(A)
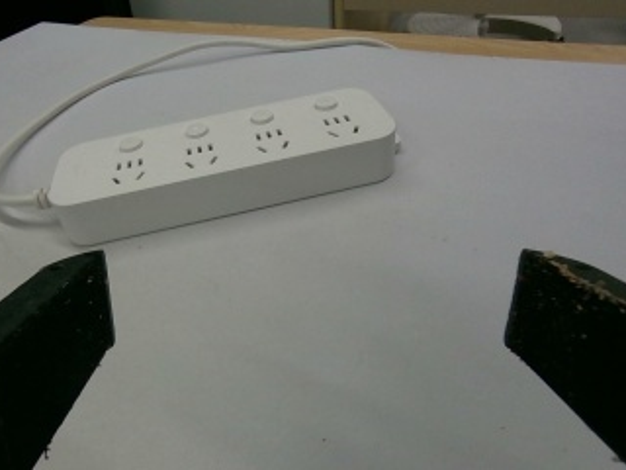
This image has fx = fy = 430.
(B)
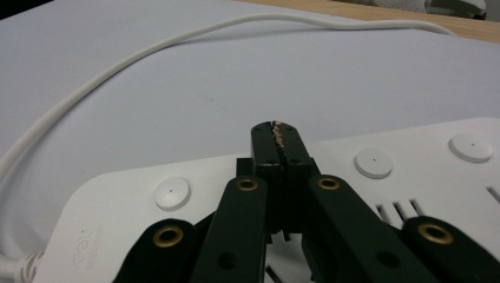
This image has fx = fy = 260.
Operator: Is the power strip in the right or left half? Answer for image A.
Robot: Left
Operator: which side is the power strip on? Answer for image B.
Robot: Right
